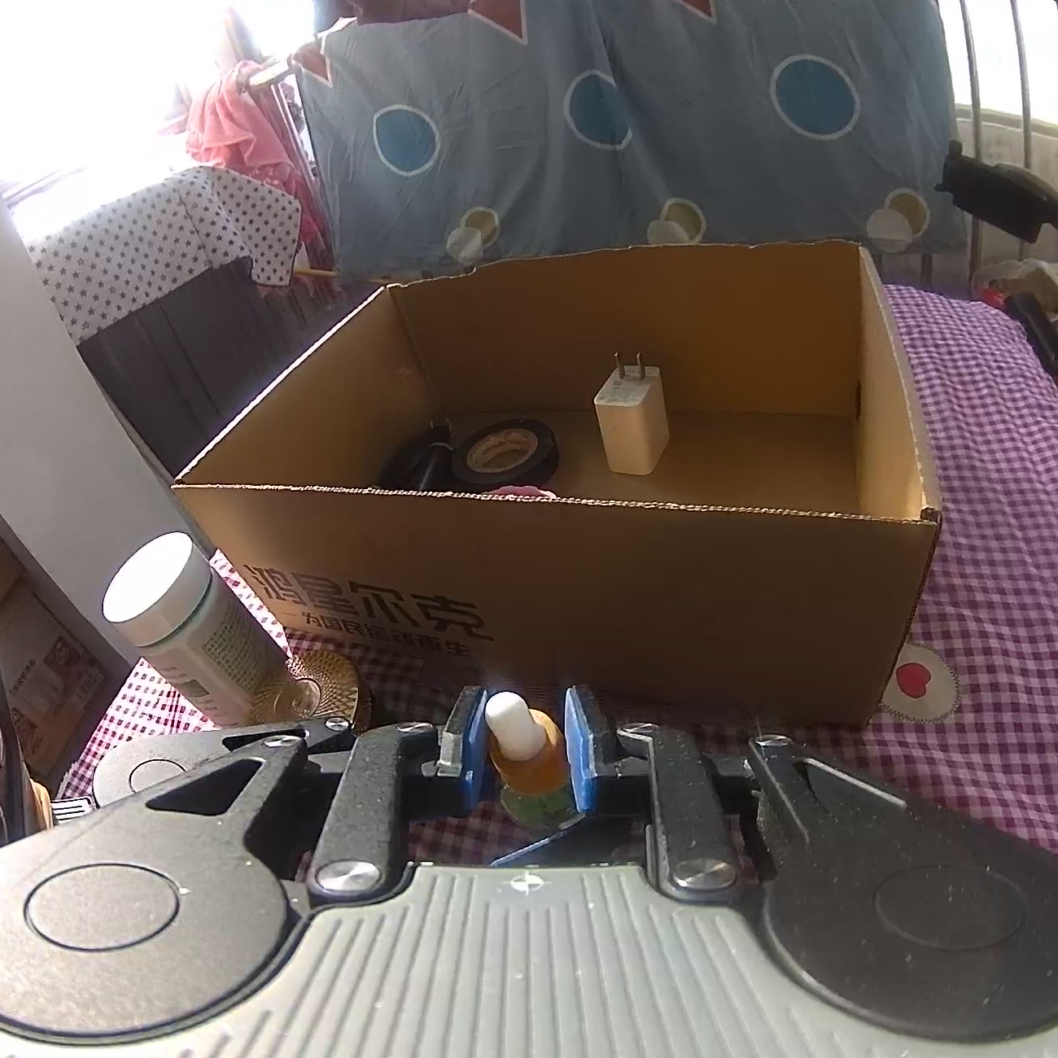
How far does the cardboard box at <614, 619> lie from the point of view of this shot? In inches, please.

Roughly 7.6 in from the viewpoint.

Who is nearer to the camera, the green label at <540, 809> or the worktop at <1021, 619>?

It's the green label.

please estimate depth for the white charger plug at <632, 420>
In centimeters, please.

Close to 29.5 cm.

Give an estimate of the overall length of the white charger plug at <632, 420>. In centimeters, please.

Around 6.0 cm long.

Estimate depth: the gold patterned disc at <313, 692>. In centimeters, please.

Roughly 22.0 cm from the viewpoint.

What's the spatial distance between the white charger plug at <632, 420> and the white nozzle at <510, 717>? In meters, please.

About 0.209 m, straight-line.

